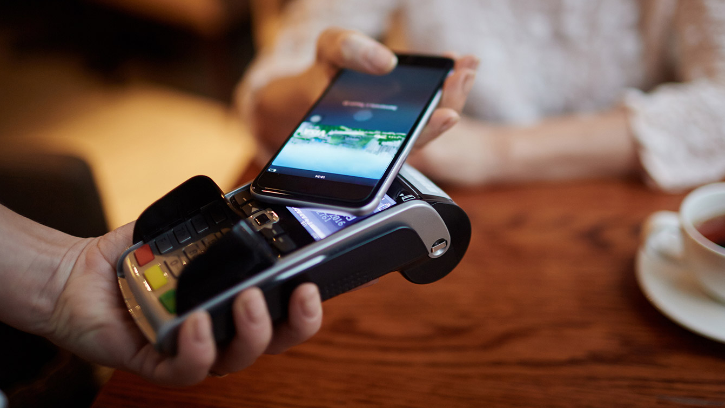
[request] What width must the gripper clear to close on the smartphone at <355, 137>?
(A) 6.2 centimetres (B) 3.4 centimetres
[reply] A
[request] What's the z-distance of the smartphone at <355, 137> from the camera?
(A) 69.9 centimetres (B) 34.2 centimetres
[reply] B
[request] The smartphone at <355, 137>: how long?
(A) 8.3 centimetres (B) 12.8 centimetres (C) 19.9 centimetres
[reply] B
